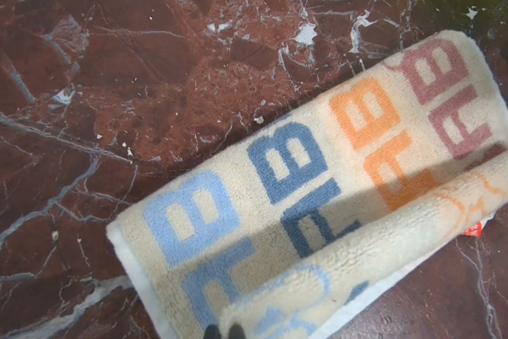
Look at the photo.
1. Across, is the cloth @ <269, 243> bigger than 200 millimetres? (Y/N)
N.
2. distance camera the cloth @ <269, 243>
Approximately 0.143 metres.
